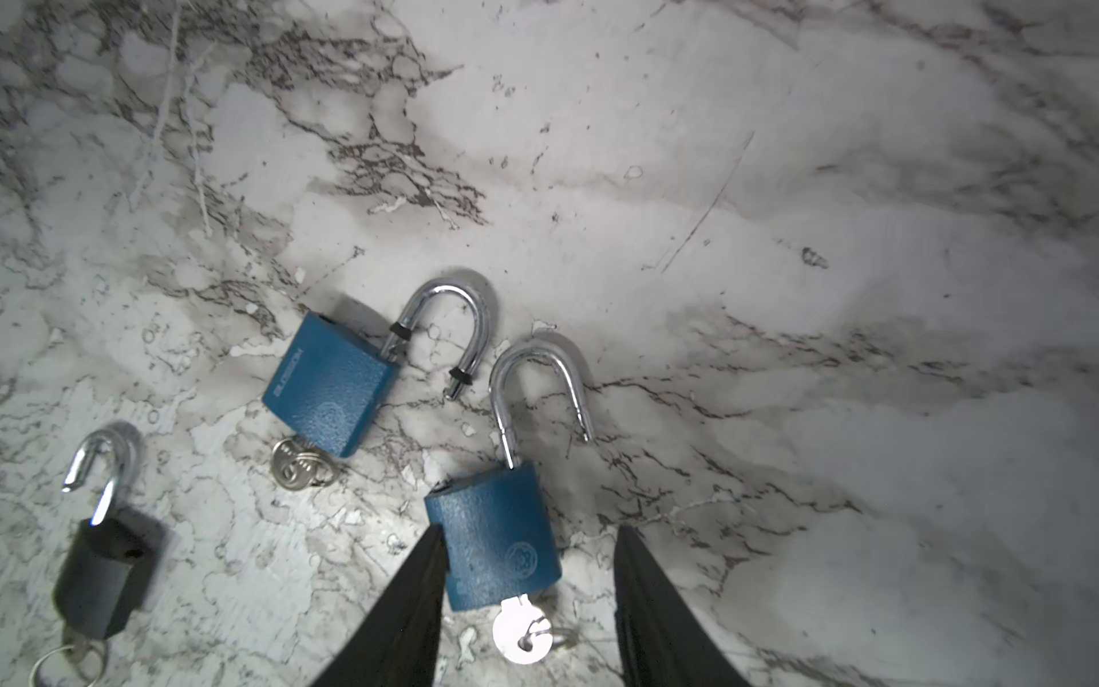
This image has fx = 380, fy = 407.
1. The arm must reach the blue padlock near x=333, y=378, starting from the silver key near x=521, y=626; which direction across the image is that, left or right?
left
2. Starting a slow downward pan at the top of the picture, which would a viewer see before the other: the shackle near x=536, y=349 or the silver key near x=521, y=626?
the shackle
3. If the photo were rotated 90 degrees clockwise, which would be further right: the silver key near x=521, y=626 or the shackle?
the shackle
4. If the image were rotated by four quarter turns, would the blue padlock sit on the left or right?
left
